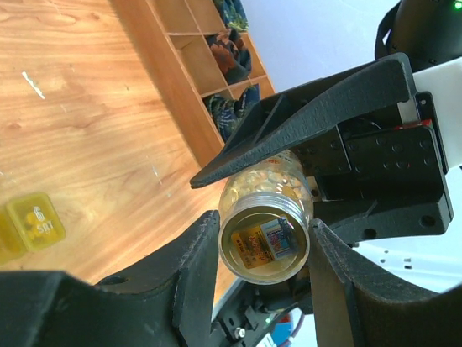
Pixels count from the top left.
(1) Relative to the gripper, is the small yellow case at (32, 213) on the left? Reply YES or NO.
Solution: YES
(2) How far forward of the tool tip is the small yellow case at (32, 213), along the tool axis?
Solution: 5.2 cm
